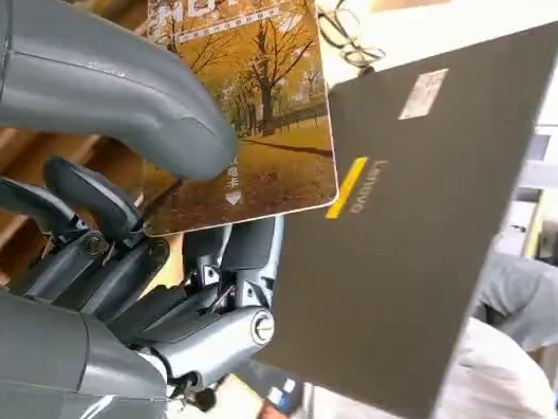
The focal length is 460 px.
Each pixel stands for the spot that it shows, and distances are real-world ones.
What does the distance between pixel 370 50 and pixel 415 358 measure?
1.399 ft

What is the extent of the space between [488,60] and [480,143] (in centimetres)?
10.1

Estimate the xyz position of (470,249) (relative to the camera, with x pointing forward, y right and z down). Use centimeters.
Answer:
(31.2, 12.4, 2.6)

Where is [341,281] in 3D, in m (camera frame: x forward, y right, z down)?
(0.362, 0.048, 0.057)

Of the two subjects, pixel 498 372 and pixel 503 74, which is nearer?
pixel 503 74

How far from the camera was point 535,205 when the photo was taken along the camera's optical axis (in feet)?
8.717

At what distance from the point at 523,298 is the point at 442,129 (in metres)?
2.122

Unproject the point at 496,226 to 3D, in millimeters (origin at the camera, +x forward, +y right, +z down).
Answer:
(312, 140, 12)

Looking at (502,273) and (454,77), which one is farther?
(502,273)

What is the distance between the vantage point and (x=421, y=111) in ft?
1.433

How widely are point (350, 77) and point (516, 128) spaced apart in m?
0.296

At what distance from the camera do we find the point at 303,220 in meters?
0.442

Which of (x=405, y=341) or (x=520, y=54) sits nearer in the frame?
(x=405, y=341)

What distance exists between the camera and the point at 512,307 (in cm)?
224.0

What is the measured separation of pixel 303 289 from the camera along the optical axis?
1.247 ft

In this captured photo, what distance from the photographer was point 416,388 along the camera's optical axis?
10.60 inches

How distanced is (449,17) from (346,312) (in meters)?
0.384

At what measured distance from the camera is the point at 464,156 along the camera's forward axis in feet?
1.211

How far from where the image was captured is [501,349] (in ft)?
2.548

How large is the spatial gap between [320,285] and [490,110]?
193 millimetres

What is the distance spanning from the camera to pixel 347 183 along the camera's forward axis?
43.9cm

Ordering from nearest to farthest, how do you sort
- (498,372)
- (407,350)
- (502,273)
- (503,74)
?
(407,350), (503,74), (498,372), (502,273)

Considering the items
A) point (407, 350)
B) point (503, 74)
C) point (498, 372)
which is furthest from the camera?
point (498, 372)
